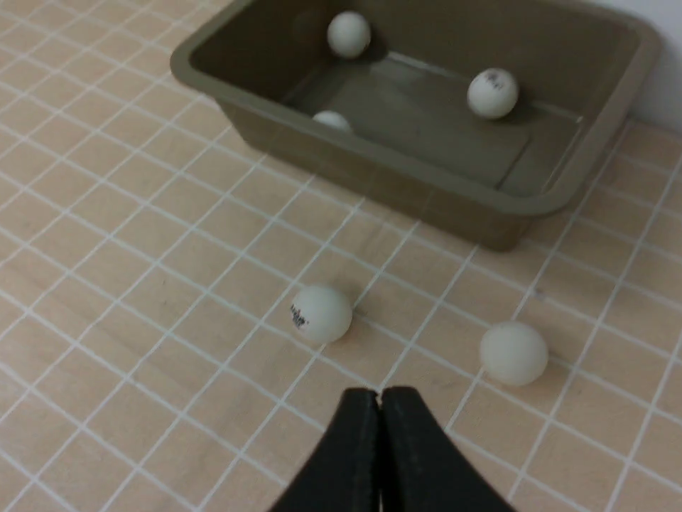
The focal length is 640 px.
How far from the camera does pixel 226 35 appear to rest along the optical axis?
504 mm

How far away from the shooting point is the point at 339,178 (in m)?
0.490

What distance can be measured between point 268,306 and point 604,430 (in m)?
0.228

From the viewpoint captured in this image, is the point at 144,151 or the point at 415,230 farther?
the point at 144,151

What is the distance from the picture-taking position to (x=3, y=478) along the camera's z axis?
391mm

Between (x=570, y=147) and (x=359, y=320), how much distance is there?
0.749 feet

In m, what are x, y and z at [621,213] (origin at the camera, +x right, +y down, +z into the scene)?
(0.209, -0.031, 0.475)

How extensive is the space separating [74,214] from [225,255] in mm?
130

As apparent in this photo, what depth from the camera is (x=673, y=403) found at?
1.258 feet

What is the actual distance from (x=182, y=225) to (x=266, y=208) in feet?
0.212

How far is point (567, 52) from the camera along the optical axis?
508 mm

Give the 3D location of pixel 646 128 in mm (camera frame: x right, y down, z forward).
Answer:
(251, -105, 528)

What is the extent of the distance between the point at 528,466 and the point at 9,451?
12.30 inches

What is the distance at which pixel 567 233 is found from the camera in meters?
0.467

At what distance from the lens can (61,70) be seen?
620 millimetres

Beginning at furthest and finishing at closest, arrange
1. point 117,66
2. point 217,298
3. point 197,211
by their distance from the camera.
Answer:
point 117,66
point 197,211
point 217,298

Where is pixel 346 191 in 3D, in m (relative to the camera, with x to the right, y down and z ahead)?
(0.004, -0.050, 0.505)

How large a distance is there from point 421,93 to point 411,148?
0.070 meters

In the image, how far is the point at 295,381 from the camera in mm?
411

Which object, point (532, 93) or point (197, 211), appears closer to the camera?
point (197, 211)

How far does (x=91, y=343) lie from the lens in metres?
0.439

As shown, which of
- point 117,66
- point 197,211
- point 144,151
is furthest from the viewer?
point 117,66

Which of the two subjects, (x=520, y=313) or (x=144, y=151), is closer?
(x=520, y=313)
